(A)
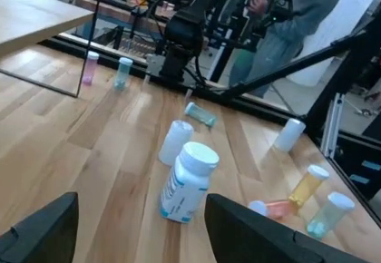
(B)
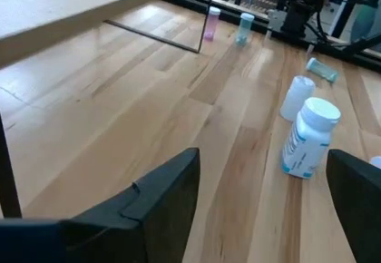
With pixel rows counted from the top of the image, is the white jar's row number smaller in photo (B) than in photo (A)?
yes

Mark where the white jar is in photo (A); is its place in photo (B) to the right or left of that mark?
right

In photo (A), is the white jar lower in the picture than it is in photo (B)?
yes

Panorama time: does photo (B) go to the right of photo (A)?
no

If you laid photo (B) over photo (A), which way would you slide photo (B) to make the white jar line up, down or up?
down

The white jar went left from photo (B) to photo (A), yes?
yes

